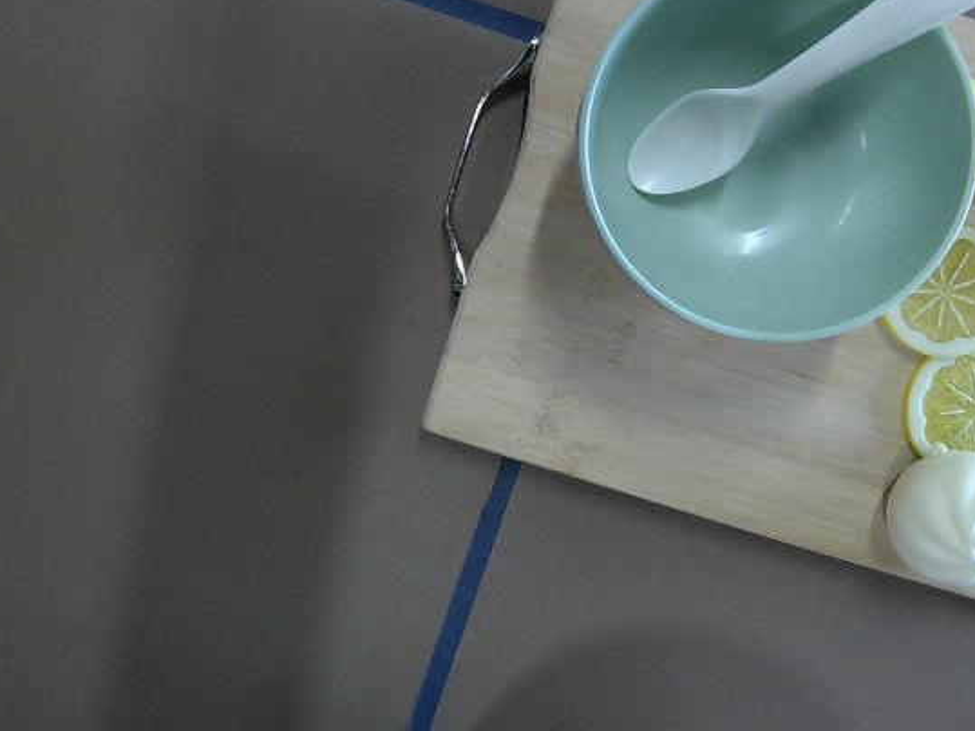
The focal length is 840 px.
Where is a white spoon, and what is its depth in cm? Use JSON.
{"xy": [699, 138], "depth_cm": 32.2}
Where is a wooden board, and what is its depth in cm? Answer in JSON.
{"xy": [570, 377], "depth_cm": 36.1}
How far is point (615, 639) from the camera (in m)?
0.377
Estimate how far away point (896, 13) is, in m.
0.278
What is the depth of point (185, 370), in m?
0.363
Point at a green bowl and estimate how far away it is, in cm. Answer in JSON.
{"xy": [843, 205], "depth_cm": 32.8}
